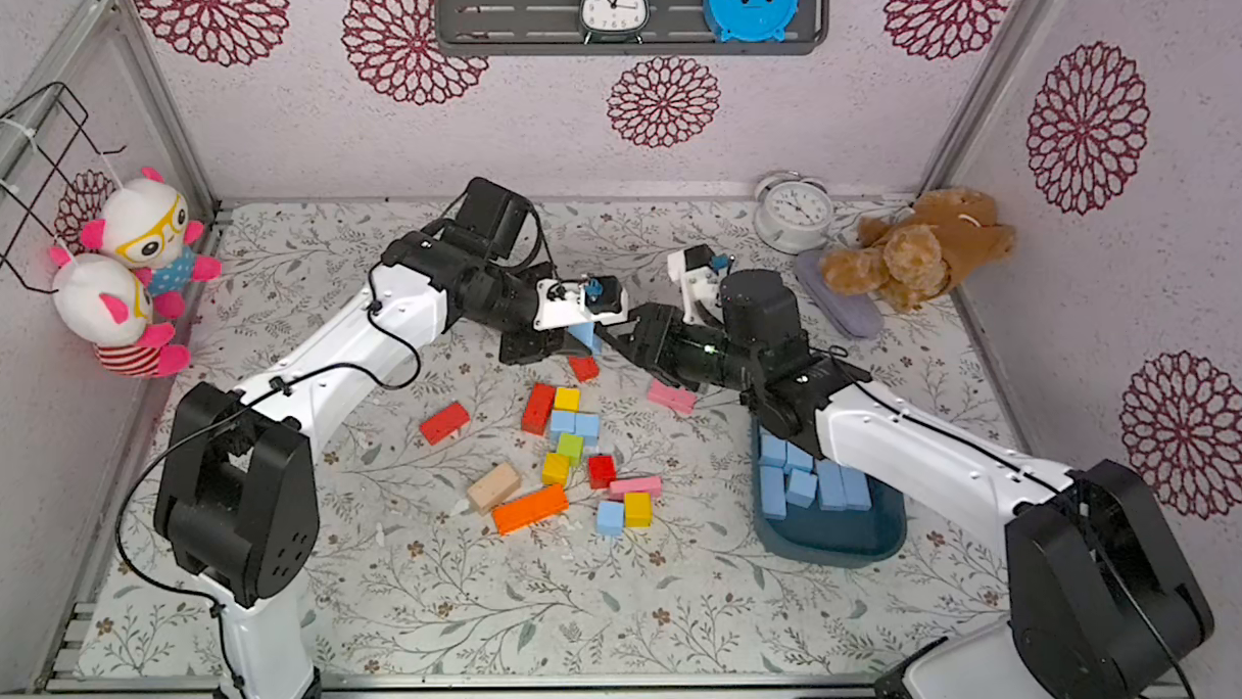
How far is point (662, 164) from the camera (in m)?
1.243
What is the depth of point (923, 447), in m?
0.544
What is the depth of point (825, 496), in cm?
90.7
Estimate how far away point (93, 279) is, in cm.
86.0
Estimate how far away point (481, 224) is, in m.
0.697
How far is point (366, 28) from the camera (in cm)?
104.3
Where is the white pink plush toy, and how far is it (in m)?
(96, 297), 0.842 m
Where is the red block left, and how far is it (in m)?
(450, 419), 0.994 m
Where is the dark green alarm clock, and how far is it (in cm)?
(613, 0), 92.0 cm
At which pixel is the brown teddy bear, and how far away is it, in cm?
(913, 259), 96.8 cm
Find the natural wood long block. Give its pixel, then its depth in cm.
(498, 484), 91.0 cm
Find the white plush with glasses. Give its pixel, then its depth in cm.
(144, 224), 94.8 cm
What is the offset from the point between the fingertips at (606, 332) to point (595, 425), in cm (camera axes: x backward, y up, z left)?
-10.7, -12.5, 0.3
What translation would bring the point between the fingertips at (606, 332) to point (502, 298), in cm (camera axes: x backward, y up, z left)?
11.8, 4.1, 11.2
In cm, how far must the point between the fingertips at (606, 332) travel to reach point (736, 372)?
17.3
